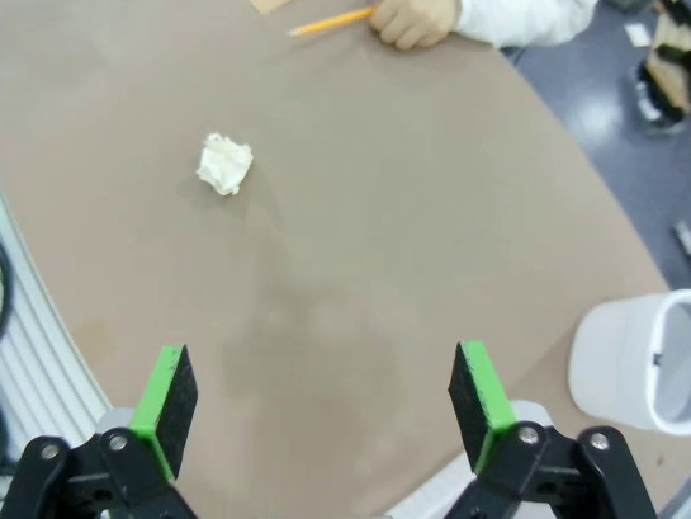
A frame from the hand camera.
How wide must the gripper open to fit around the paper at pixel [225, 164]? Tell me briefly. Close to 2 inches.
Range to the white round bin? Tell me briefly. 13 inches.
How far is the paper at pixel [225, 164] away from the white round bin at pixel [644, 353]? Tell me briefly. 17 inches or so.
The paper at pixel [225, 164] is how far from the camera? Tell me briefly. Around 18 inches.
